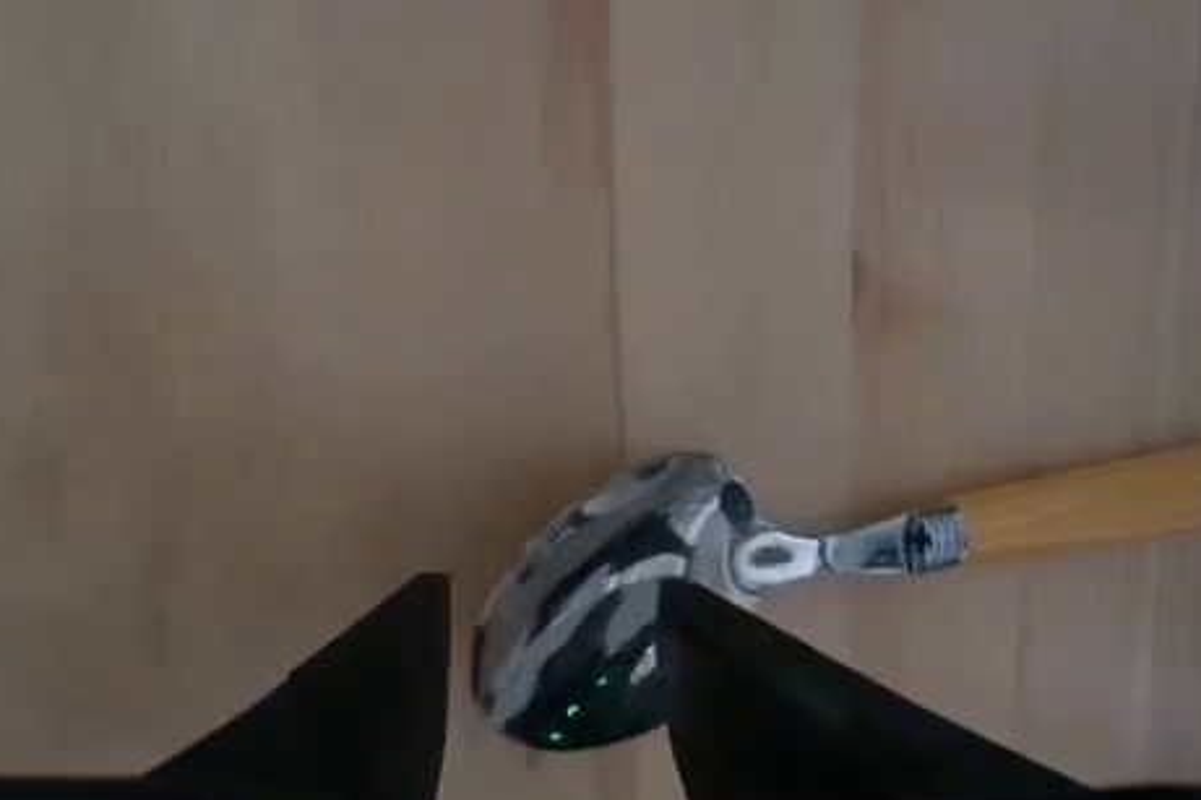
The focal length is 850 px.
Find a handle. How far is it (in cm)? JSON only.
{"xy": [1176, 491], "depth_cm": 17.3}
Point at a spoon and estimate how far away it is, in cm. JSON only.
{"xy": [569, 676], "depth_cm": 10.6}
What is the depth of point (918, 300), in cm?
14.5
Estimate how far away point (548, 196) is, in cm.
11.6
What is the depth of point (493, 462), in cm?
11.8
